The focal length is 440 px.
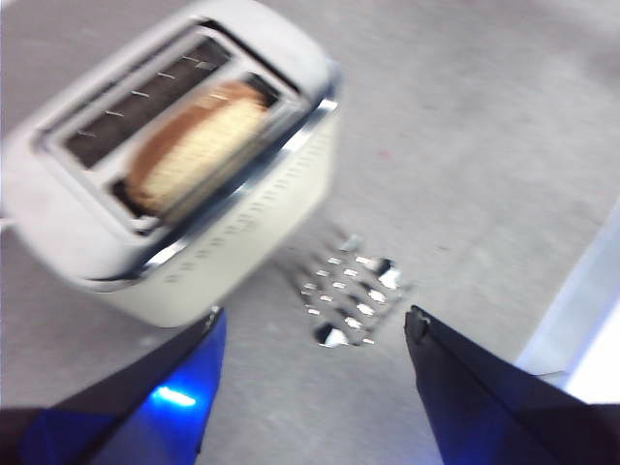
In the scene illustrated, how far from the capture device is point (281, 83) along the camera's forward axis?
13.44 inches

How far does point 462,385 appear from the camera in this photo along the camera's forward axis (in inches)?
3.11

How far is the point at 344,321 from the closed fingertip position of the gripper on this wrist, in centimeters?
33.0

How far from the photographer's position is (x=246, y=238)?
37.5cm

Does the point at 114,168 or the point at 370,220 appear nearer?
the point at 114,168

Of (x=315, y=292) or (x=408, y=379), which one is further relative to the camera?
(x=315, y=292)

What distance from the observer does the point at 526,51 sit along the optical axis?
590mm

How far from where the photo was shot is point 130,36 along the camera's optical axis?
56.9cm

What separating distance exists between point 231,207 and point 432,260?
0.26m

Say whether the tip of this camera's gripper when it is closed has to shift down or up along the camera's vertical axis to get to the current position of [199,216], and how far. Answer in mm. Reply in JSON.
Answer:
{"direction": "up", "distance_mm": 38}

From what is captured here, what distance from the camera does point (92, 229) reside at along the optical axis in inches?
11.51

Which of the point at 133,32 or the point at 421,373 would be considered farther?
the point at 133,32

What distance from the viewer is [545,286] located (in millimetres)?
477

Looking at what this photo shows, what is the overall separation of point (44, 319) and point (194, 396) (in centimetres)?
45.0

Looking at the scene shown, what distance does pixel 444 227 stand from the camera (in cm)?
49.8

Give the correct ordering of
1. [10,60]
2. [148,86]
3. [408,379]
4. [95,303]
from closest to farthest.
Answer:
1. [408,379]
2. [148,86]
3. [95,303]
4. [10,60]

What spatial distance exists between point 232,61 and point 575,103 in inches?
17.71

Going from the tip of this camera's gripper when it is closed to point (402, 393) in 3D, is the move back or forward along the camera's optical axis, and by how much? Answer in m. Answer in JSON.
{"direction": "back", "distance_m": 0.046}

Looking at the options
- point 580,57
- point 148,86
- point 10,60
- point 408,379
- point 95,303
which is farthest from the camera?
point 580,57

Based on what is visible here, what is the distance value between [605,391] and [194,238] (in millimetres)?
430

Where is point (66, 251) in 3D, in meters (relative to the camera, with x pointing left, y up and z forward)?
(0.163, -0.012, 0.288)

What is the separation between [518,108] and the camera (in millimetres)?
556

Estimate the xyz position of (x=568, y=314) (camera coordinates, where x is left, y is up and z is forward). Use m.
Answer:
(-0.266, -0.086, 0.469)

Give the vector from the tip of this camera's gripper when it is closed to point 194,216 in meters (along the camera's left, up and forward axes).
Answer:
(0.083, 0.038, 0.165)

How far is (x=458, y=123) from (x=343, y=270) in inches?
9.48

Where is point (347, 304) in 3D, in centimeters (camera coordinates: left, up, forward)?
(-3.1, -7.5, 46.2)

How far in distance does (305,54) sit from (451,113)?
0.27 m
